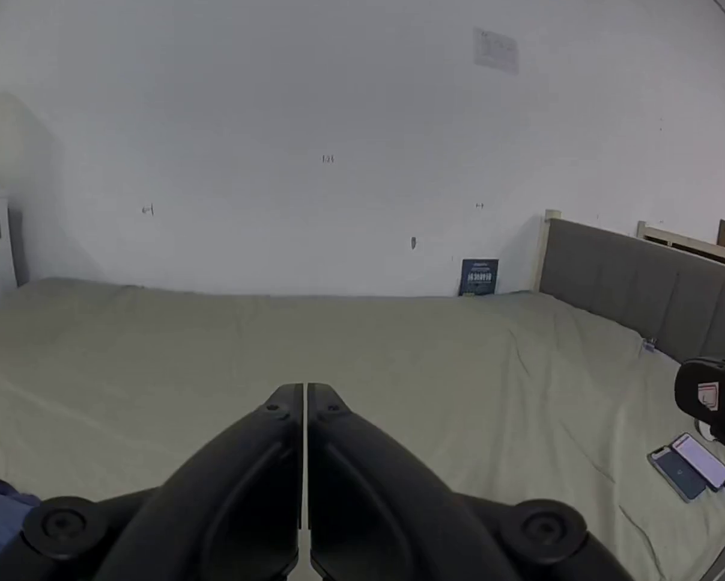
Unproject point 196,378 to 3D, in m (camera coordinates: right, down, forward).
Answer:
(-0.329, 0.190, 0.631)

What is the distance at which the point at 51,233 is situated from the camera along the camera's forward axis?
979 mm

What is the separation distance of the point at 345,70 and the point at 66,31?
1183 mm

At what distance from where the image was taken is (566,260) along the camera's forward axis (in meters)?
1.207

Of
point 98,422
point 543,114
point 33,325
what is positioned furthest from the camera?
point 543,114

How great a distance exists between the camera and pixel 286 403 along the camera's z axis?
0.307 feet

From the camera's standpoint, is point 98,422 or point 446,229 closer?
point 98,422

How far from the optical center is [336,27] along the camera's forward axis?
3.167 feet

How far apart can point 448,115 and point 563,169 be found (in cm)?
62.8

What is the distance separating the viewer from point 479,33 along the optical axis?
106.3 cm

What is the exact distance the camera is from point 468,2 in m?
1.008

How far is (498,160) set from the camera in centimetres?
125.7

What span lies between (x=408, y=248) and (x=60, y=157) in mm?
1437

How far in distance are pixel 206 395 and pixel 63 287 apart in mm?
821

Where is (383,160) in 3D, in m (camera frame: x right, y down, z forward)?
(0.084, -0.460, 1.166)

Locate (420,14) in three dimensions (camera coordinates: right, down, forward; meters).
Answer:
(0.264, -1.022, 0.999)

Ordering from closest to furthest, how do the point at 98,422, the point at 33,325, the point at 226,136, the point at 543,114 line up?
the point at 98,422, the point at 33,325, the point at 226,136, the point at 543,114

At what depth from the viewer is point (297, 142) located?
108.5 centimetres

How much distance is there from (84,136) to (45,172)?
0.829 ft

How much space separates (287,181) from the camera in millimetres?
1122

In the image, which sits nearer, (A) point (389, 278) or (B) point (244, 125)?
(B) point (244, 125)

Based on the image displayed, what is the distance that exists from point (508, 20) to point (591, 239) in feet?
3.138

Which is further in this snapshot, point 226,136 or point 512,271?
point 512,271
